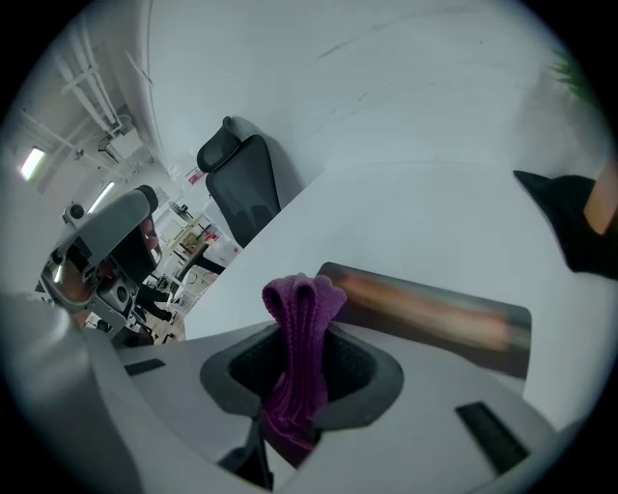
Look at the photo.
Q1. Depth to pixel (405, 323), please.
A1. about 4.2 in

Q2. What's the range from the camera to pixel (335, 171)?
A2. about 17.1 in

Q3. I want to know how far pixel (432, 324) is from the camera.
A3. about 3.7 in

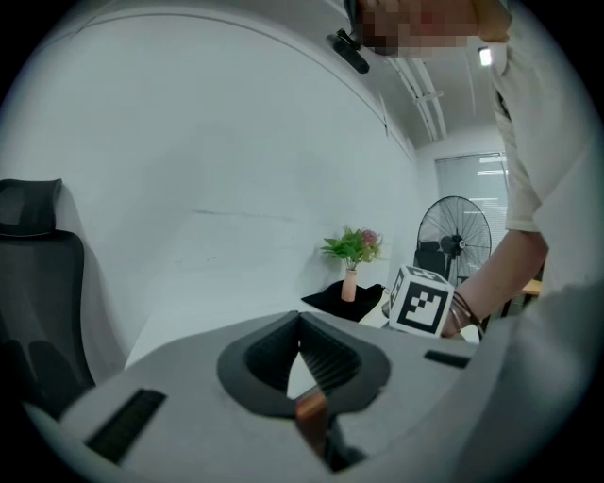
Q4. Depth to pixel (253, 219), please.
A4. about 17.1 in

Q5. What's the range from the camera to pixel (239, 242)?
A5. about 16.2 in

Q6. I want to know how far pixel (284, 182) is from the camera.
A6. about 19.3 in

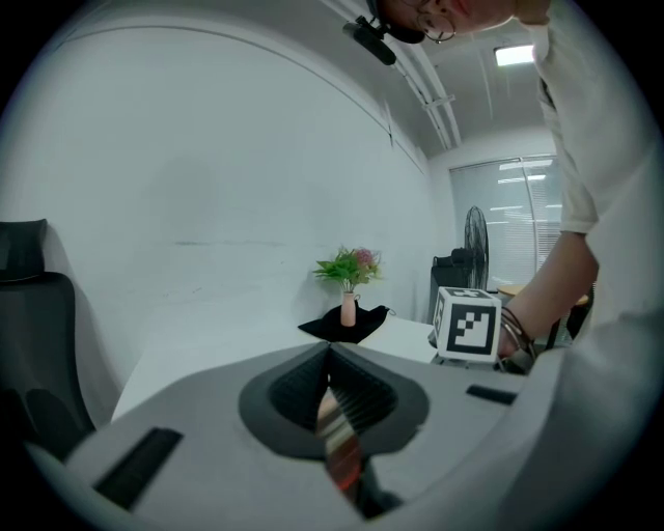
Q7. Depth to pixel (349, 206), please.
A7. about 30.2 in

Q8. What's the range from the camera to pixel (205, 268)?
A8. about 14.7 in

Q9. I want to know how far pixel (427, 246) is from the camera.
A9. about 68.3 in

